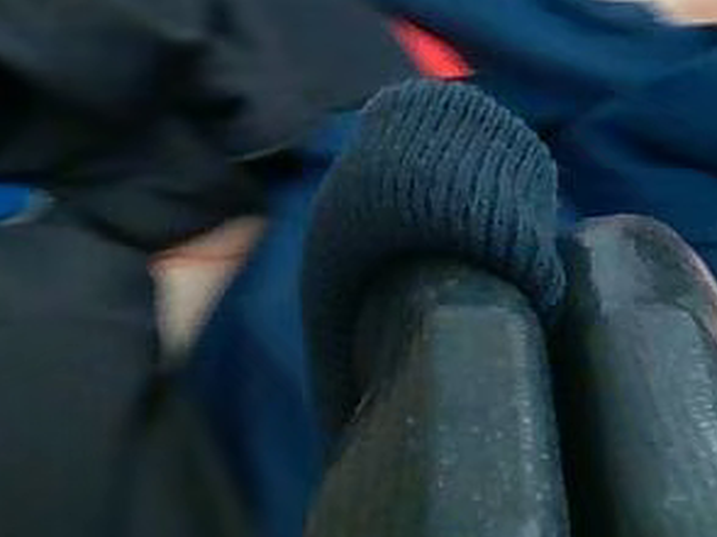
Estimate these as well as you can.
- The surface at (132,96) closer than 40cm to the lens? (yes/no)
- yes
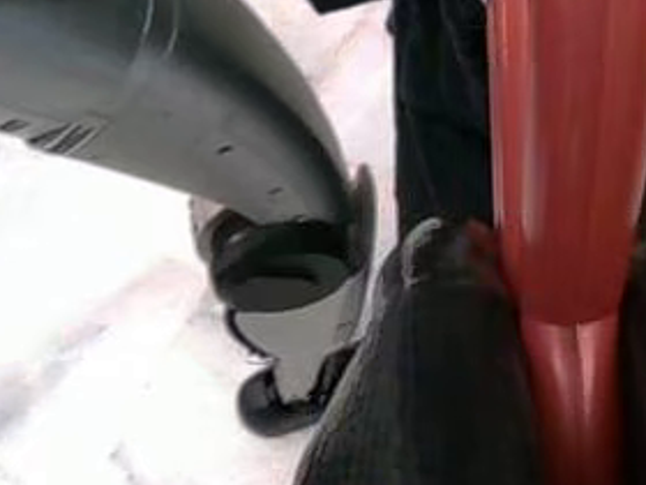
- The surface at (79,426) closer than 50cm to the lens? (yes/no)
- no
